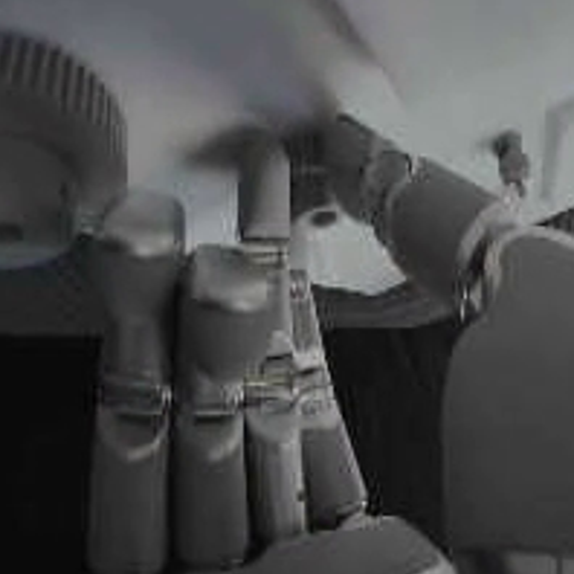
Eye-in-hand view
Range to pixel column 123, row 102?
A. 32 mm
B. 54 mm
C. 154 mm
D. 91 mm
D

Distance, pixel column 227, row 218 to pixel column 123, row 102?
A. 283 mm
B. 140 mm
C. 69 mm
C

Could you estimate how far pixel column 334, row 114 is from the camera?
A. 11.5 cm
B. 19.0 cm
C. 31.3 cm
A

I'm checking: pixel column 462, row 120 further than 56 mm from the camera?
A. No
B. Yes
B

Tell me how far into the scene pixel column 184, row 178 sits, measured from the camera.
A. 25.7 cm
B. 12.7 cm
B

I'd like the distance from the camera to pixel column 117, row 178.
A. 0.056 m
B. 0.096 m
B

